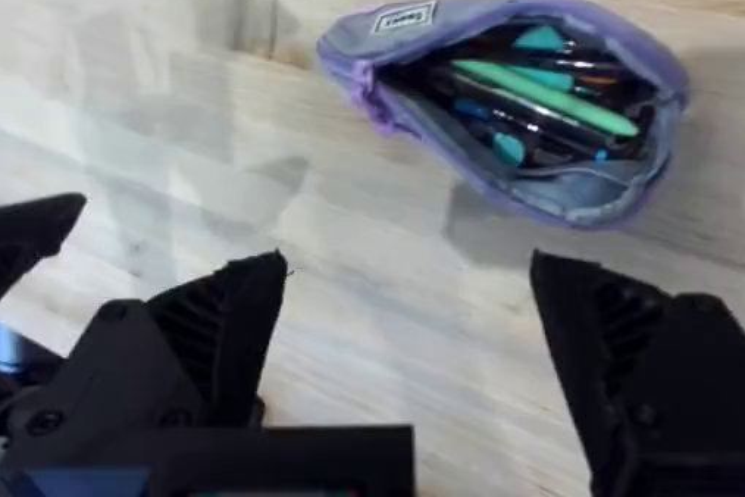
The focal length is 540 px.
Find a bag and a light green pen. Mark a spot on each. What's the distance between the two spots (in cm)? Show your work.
Bag: at (507, 100), depth ≈ 31.6 cm
Light green pen: at (545, 99), depth ≈ 30.7 cm
Difference across the image ≈ 2.0 cm
Depth difference = 31.6 − 30.7 = 0.9 cm
Total distance = √(difference across the image² + depth difference²) = √(2.0² + 0.9²) = 2.2 cm
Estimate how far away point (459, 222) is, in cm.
38.2
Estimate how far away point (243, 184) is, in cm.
44.7
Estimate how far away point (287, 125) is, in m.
0.421
